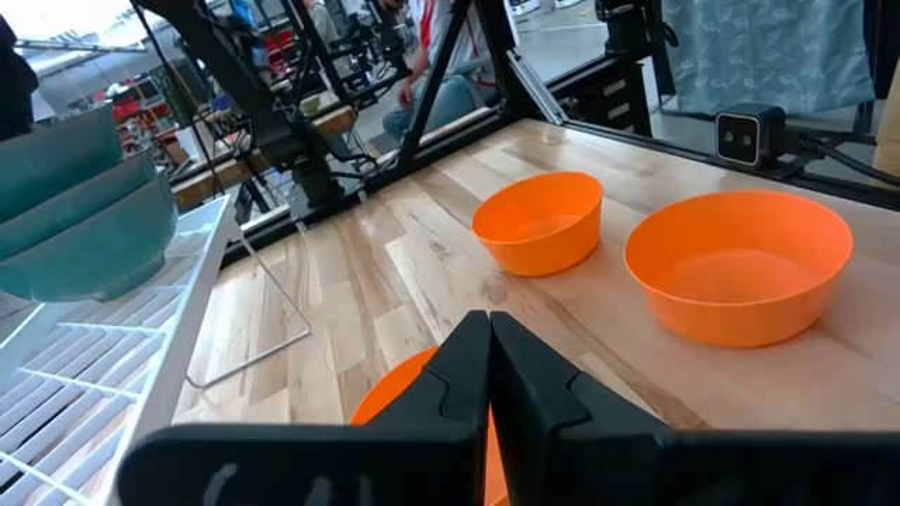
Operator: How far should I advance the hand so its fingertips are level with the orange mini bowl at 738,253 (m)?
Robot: The forward offset of the orange mini bowl at 738,253 from the gripper's fingertips along the gripper's pointing direction is 0.212 m.
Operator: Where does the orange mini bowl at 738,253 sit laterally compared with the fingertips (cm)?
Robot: Measured left/right from the fingertips, the orange mini bowl at 738,253 sits 19.5 cm right.
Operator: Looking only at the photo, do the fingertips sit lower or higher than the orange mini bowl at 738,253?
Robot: The fingertips are lower in the photo.
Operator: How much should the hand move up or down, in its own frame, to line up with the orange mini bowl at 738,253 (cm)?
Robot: The up/down offset of the orange mini bowl at 738,253 from the tool axis, in the tool frame, is 5.4 cm down.
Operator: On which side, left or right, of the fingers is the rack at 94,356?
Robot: From the hand's current position, the rack at 94,356 is to the left.
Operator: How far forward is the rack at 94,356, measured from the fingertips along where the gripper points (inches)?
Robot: Moving straight along its axis, the tool tip reaches the level of the rack at 94,356 after 4.3 in.
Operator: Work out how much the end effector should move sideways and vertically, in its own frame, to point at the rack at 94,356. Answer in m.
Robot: The in-plane displacement from the gripper axis to the rack at 94,356 amounts to 0.201 m left and 0.076 m down.
